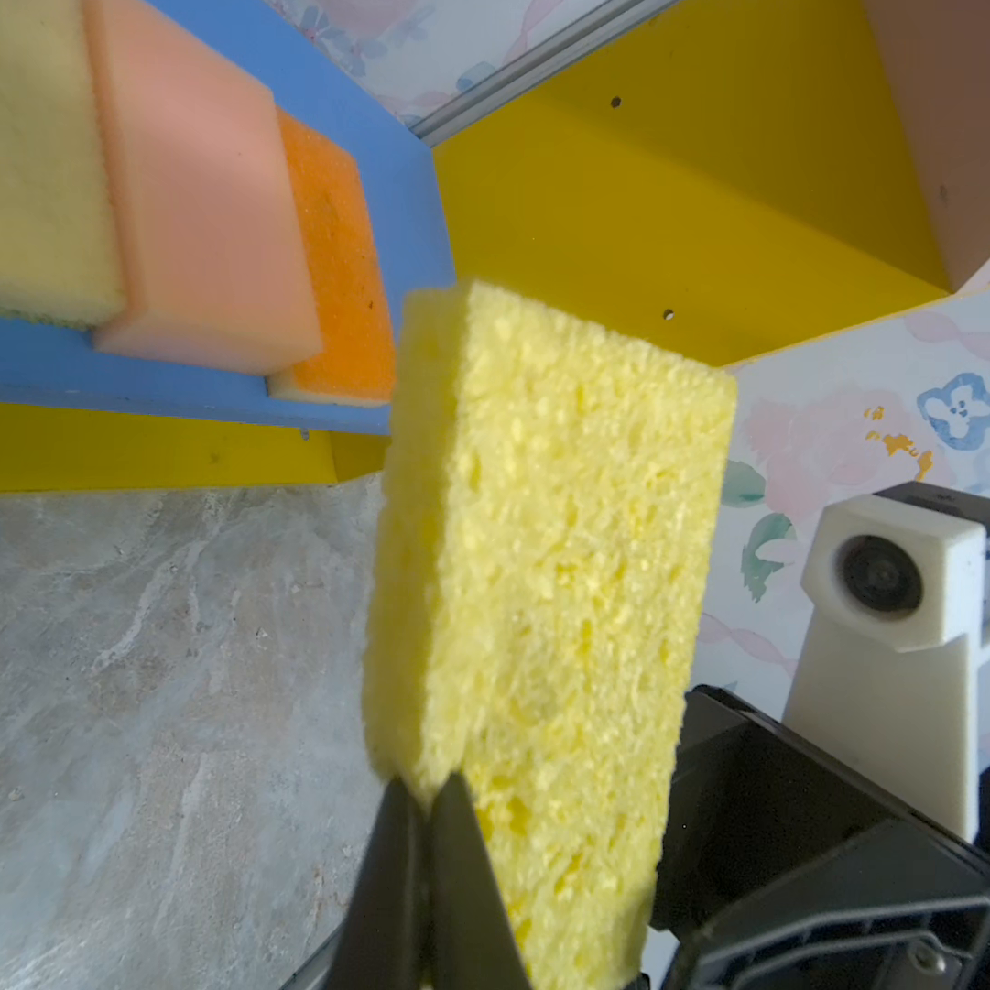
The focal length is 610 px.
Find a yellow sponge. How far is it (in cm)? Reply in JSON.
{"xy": [561, 432], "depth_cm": 9.4}
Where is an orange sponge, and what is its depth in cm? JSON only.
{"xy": [348, 375], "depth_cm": 25.6}
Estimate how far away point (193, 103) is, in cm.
20.0
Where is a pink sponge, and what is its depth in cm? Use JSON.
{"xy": [220, 299], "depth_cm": 19.0}
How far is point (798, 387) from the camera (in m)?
0.619
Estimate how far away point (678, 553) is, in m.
0.118
